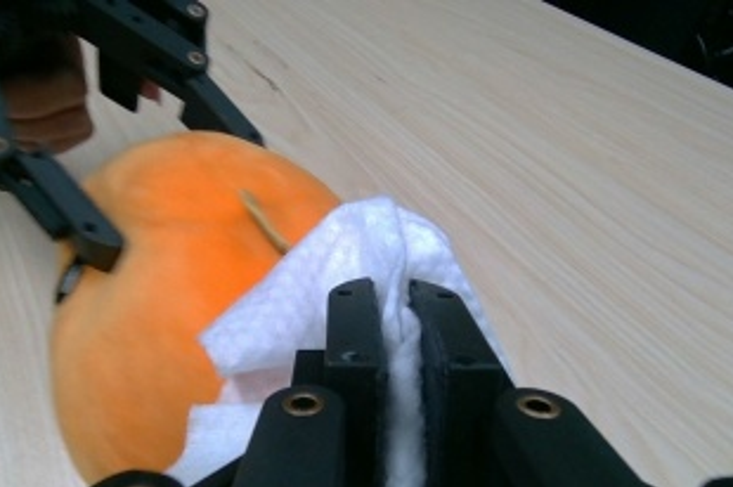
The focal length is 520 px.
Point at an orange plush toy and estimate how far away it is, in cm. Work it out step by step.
Pixel: (206, 202)
Endpoints: (62, 432), (242, 143)
Apparent span = √((242 − 62)² + (432 − 143)²) = 340 px
True span ≈ 9.5 cm
Distance = focal length × true span ÷ apparent span = 520 × 9.5 ÷ 340 = 14.5 cm
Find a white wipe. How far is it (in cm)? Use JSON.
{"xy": [374, 242], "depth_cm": 10.3}
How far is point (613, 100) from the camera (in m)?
0.409
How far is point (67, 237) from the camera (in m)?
0.150
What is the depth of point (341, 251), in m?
0.103
